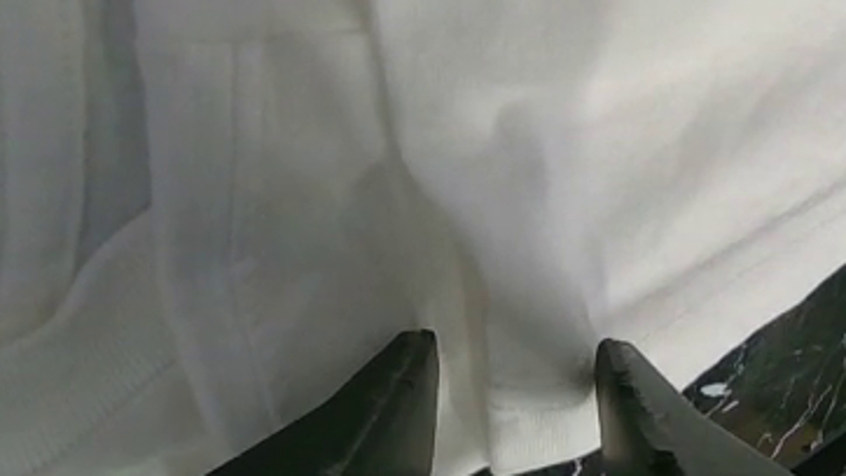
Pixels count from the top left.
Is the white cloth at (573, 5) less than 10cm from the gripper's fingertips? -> Yes.
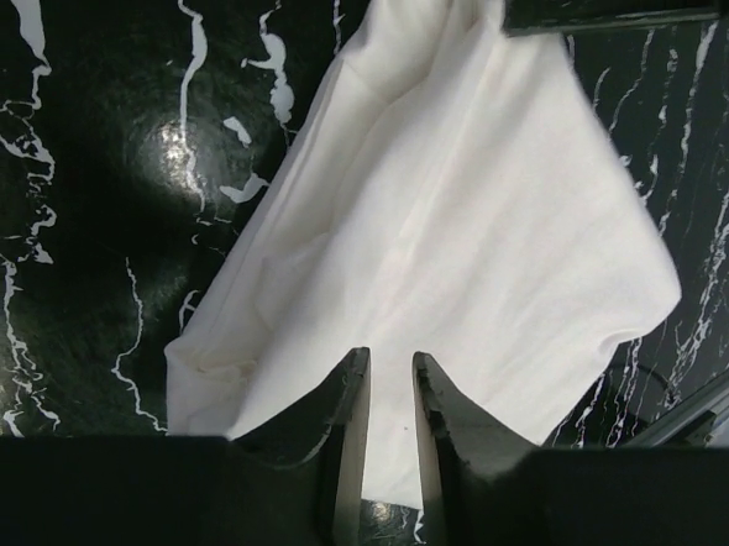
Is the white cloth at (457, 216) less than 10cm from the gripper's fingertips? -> Yes.
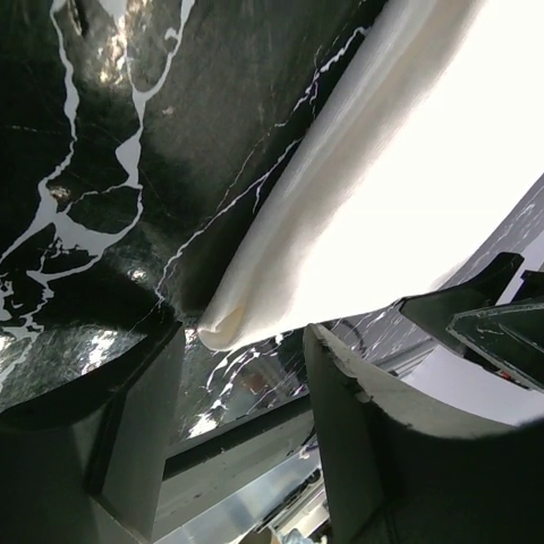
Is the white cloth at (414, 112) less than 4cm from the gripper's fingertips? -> No.
